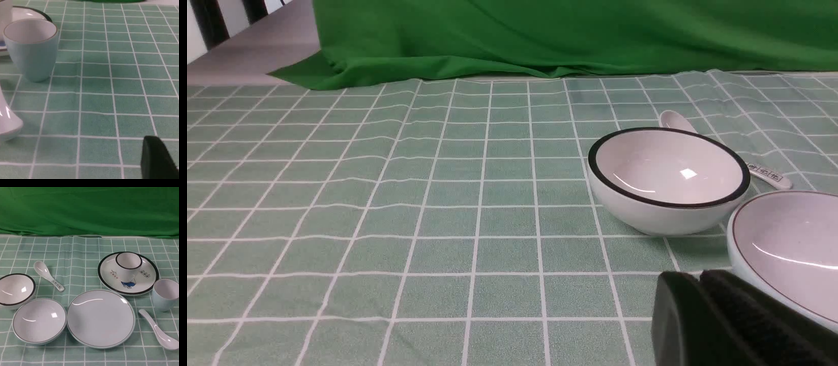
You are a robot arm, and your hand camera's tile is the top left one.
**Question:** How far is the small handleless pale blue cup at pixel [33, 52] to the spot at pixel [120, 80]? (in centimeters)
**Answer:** 14.3 cm

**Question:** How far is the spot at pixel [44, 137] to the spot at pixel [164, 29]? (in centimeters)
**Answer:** 36.5 cm

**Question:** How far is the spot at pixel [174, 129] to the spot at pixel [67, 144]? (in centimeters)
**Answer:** 13.9 cm

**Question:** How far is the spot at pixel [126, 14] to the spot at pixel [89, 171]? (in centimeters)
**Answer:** 42.3 cm

